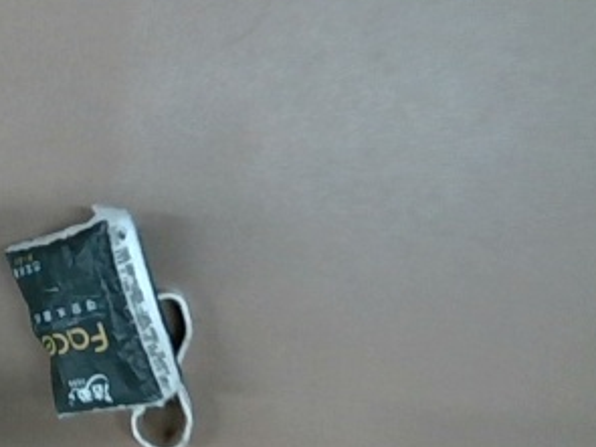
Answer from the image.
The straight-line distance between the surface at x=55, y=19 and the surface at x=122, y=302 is 0.12 m.
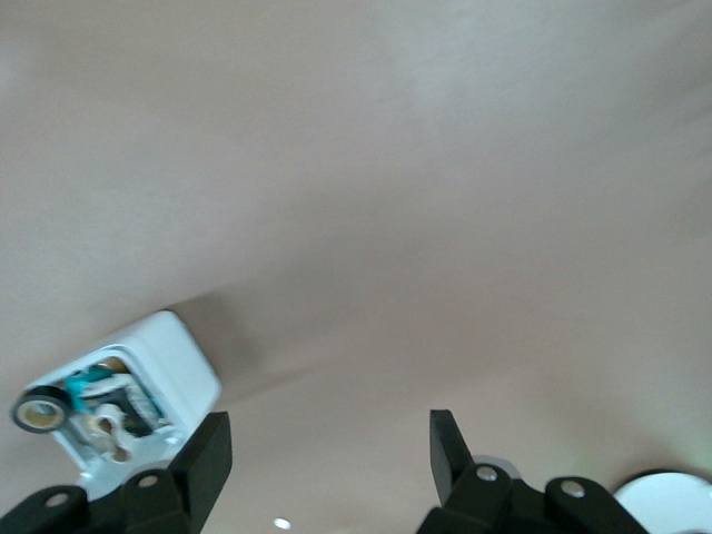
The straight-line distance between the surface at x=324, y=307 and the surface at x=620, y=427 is 0.44 m.
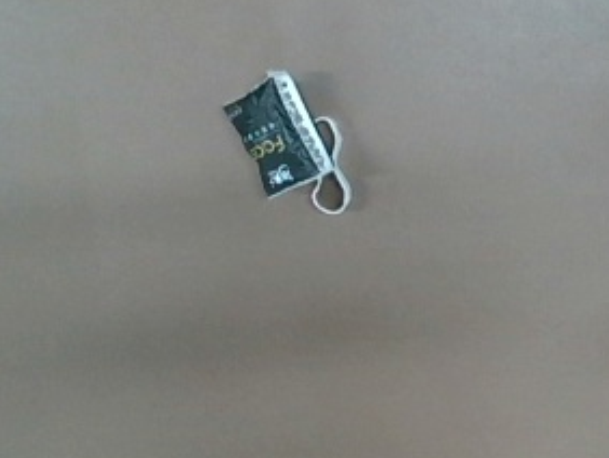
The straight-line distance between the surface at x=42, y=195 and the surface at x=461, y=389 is 0.35 m.
